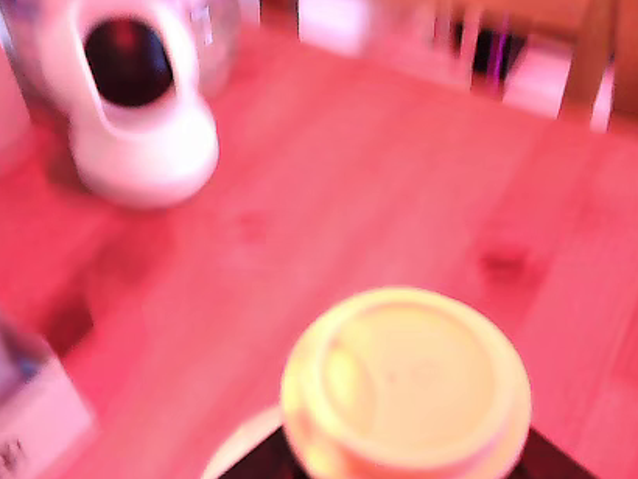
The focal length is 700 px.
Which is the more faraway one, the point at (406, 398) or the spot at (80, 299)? Probably the spot at (80, 299).
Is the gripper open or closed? Can't tell from this view
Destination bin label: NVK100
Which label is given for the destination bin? NVK100
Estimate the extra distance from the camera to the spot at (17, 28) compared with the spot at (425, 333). 32.9 centimetres.
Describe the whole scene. A blurry, pink-tinted view shows a wooden table with a white rounded device that has a dark oval face near the top left. A pale yellow round object is close to the camera at the bottom, and part of a white box shows at the left edge. Wooden furniture is visible in the background at the top right.
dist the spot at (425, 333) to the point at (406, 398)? I get 1.1 centimetres.
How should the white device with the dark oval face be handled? Hold it gently by its white body and avoid touching the dark face.
